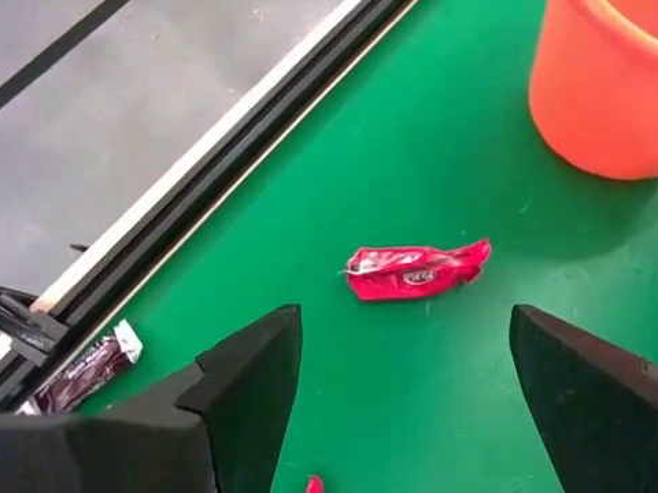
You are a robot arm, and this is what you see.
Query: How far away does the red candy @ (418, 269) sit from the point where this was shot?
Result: 261 mm
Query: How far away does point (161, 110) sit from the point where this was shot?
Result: 1404 mm
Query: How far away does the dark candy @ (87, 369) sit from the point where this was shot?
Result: 273 mm
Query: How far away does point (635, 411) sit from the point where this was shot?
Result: 60 mm
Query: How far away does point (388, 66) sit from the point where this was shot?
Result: 331 mm
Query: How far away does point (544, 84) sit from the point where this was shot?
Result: 249 mm
